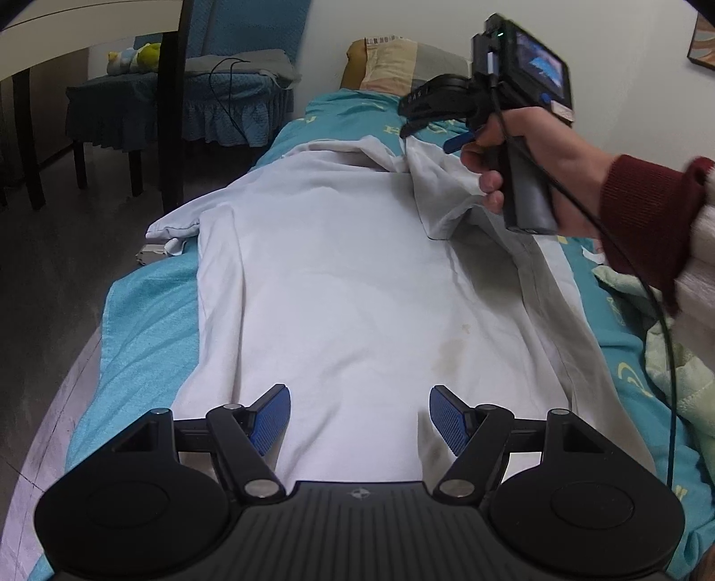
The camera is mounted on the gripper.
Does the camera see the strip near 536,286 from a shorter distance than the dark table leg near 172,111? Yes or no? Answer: Yes.
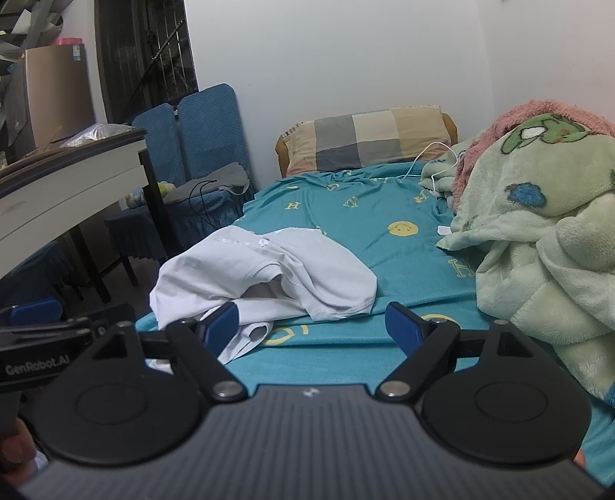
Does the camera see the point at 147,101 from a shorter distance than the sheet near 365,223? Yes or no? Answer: No.
